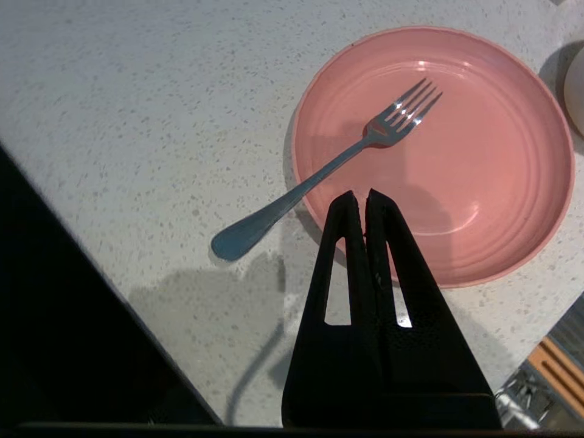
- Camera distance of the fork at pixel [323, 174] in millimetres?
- About 273 mm
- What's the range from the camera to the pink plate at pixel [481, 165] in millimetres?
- About 277 mm
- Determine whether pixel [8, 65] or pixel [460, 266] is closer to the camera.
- Pixel [460, 266]
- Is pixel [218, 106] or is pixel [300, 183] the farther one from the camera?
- Pixel [218, 106]
